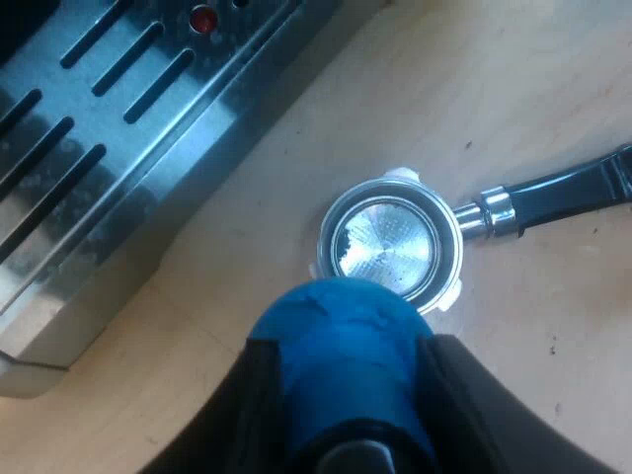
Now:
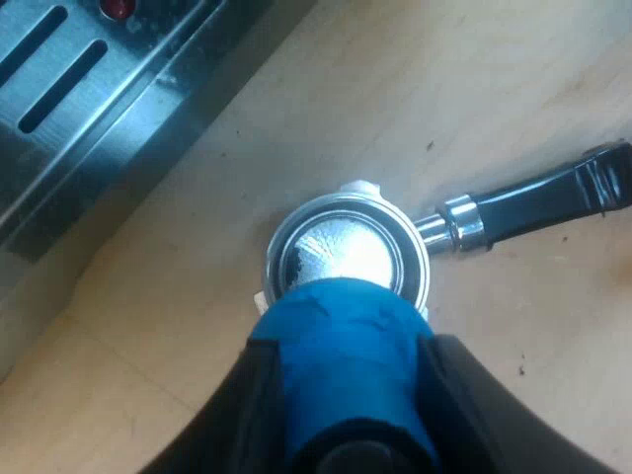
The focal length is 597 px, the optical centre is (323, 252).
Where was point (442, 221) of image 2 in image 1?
[478, 209]
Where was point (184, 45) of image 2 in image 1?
[255, 55]
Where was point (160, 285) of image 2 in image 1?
[229, 262]
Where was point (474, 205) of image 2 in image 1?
[506, 195]
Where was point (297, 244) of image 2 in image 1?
[347, 226]
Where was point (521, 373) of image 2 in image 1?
[552, 353]
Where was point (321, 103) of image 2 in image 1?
[371, 106]
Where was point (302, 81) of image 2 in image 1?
[355, 88]
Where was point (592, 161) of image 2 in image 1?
[616, 156]
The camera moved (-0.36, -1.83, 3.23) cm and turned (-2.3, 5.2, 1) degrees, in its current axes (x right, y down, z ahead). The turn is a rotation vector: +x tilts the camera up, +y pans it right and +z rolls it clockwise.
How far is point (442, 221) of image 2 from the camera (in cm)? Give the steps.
Match in image 1: (478, 209)
Lens distortion: small
Without the rotation = (478, 209) rotated by (2.3, -5.2, -1) degrees = (421, 184)
Shift in y = 184 - 221 = -37 px
Pixels from centre = 184 - 252 = -68 px
Depth = (focal length × move down - pixels from centre × move ahead) / shift = (597 × (-1.83) - (-68) × 3.23) / (-37) = (-1092.51 - (-219.64)) / (-37) = -872.87 / (-37) = 23.6 cm
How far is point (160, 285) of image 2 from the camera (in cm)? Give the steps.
Match in image 1: (229, 262)
Lens distortion: small
Without the rotation = (229, 262) rotated by (2.3, -5.2, -1) degrees = (172, 240)
Shift in y = 240 - 285 = -45 px
Pixels from centre = 240 - 252 = -12 px
Depth = (focal length × move down - pixels from centre × move ahead) / shift = (597 × (-1.83) - (-12) × 3.23) / (-45) = (-1092.51 - (-38.76)) / (-45) = -1053.75 / (-45) = 23.4 cm
